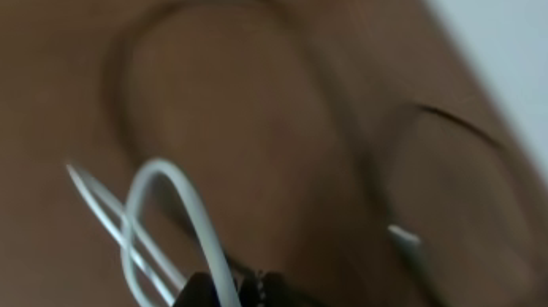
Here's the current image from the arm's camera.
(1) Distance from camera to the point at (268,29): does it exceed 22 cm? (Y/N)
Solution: Y
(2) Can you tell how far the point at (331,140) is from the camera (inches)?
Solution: 17.8 in, roughly.
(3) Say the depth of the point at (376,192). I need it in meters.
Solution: Approximately 0.447 m.
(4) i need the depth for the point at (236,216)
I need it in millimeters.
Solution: Depth: 391 mm.
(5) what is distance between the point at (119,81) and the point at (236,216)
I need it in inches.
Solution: 5.5 in
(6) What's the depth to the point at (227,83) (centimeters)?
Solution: 43.6 cm from the camera.
